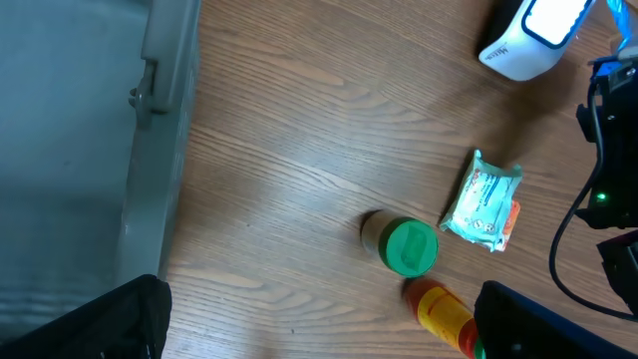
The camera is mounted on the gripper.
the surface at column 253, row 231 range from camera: 41.1 cm.
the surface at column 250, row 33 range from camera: 40.0 cm.
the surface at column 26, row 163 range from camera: 35.0 cm.
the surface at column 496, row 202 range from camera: 44.3 cm.
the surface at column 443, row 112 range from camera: 46.2 cm.
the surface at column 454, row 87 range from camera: 46.4 cm.
